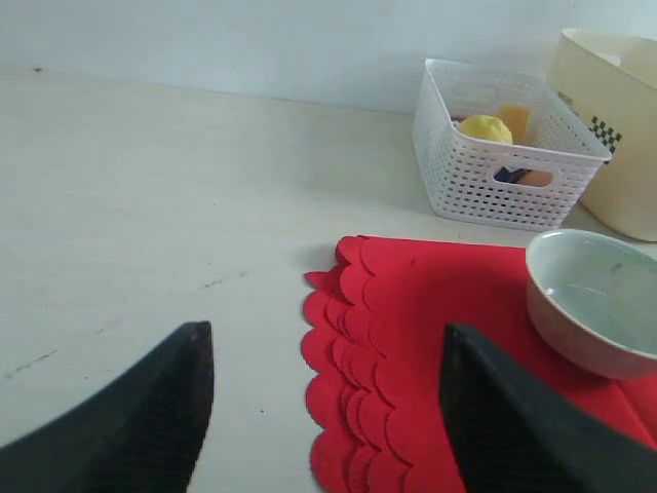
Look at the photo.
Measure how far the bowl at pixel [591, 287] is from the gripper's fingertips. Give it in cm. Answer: 35.0 centimeters
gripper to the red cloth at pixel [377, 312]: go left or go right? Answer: right
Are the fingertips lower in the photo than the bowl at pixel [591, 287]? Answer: yes
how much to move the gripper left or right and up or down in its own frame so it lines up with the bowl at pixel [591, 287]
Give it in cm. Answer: right 20.7 centimeters, then down 11.6 centimeters
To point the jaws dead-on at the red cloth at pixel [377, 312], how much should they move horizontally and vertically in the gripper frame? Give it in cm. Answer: right 3.5 centimeters, then down 11.7 centimeters
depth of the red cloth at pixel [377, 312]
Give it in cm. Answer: 36.5 centimeters
